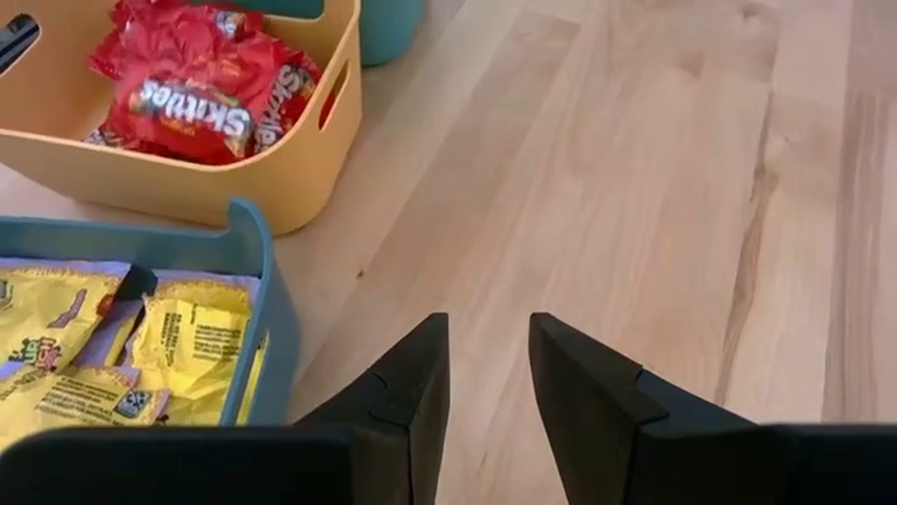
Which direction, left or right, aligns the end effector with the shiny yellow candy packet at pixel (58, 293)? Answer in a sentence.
I'm going with left.
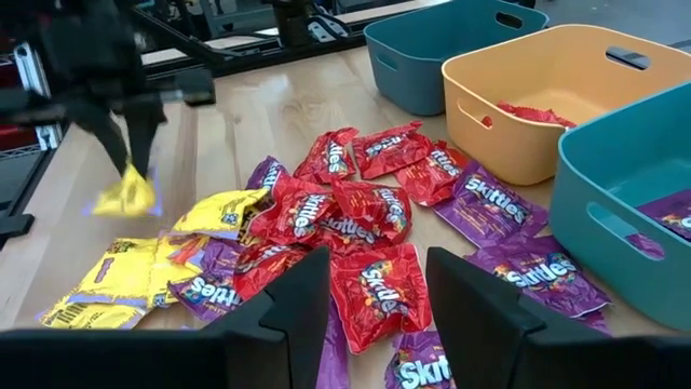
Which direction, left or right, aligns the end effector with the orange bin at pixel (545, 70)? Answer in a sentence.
I'm going with right.
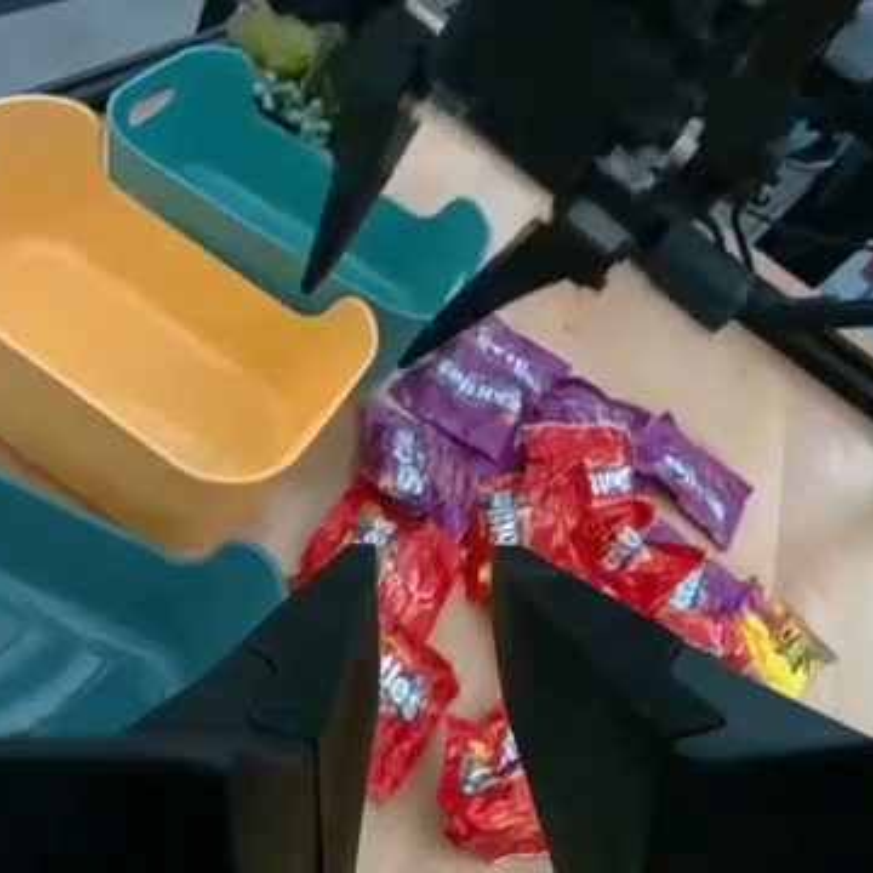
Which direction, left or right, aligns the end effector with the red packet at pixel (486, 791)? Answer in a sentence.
I'm going with right.
